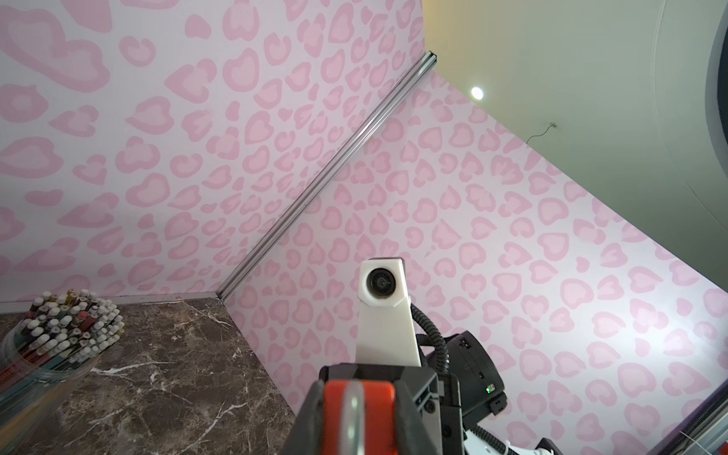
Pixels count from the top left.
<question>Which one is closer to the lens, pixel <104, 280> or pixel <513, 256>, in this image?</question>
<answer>Pixel <104, 280></answer>
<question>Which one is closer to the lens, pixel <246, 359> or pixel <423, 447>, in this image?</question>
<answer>Pixel <423, 447></answer>
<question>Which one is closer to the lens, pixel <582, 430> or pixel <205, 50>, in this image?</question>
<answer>Pixel <205, 50></answer>
